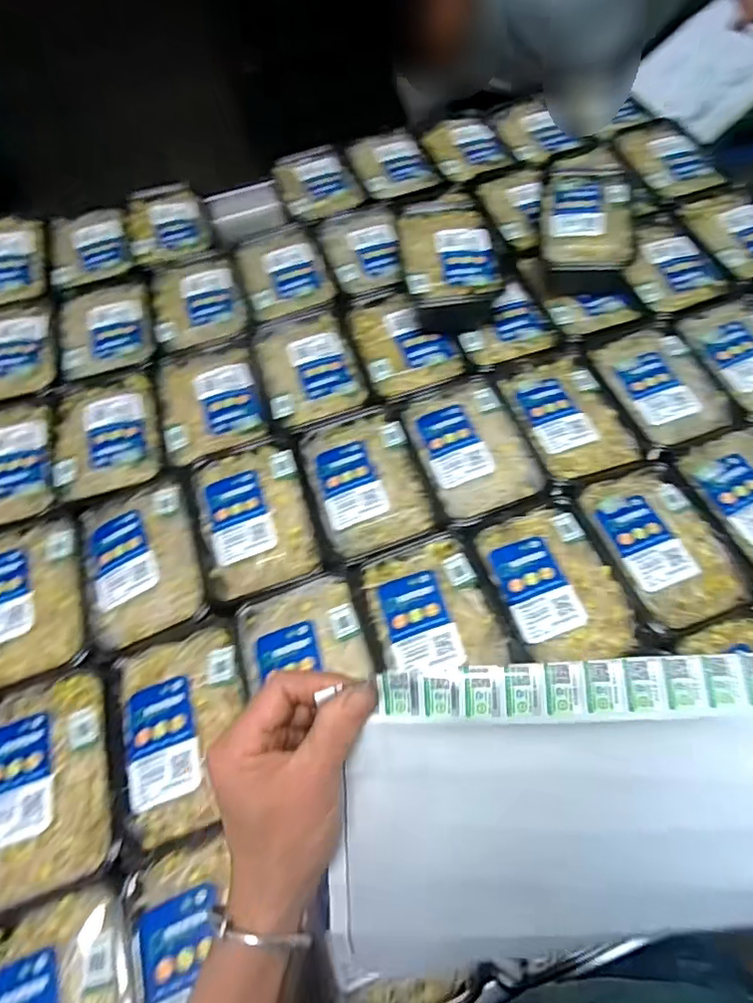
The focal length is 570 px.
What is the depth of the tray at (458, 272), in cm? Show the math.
Edges: (431, 200), (472, 330)
Physical span ~ 17.4 cm
Span in pixels = sqrt((472 - 431)**2 + (330 - 200)**2) = 136 px
Depth = focal length * physical span / span in pixels = 570 * 17.4 / 136 = 72.9 cm
